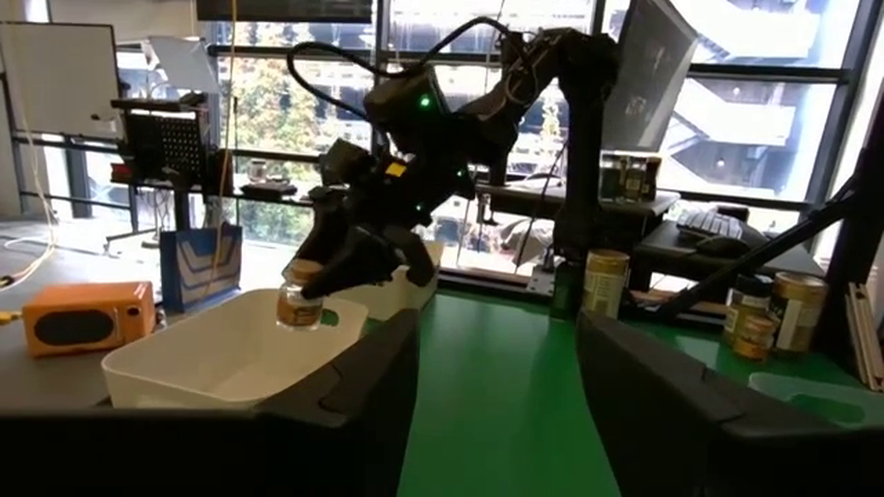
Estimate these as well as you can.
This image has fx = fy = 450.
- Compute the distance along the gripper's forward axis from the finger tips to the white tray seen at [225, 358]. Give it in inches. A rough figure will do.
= 11
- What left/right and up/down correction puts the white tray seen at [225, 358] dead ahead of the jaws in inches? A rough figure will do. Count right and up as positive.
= -9, -8
